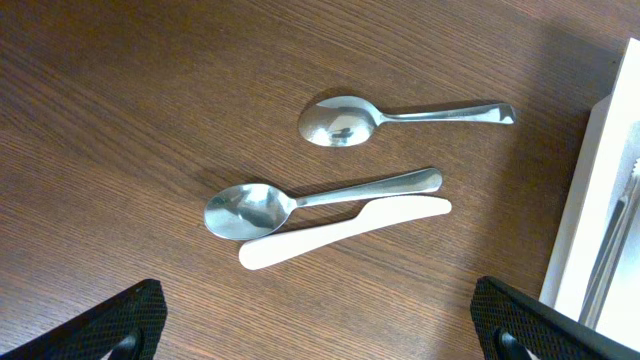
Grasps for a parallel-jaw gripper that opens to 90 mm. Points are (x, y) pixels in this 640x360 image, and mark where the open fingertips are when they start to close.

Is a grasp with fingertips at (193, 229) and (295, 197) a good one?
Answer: No

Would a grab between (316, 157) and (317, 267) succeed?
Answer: No

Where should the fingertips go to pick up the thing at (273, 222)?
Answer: [[252, 171], [257, 251]]

